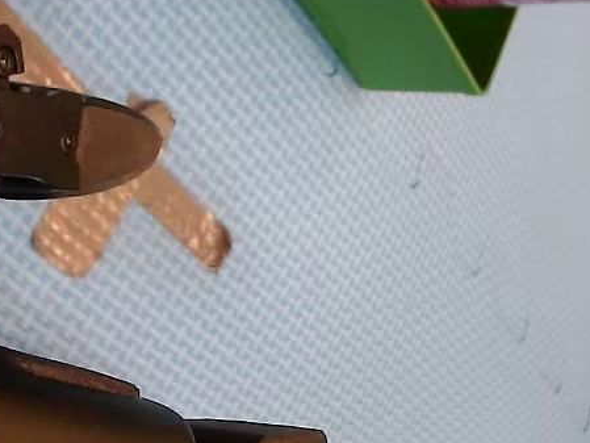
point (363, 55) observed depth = 0.294 m.
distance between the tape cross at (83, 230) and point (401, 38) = 0.109 m.
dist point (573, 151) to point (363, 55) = 0.182 m.
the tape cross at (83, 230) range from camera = 0.233 m.
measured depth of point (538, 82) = 0.405 m.
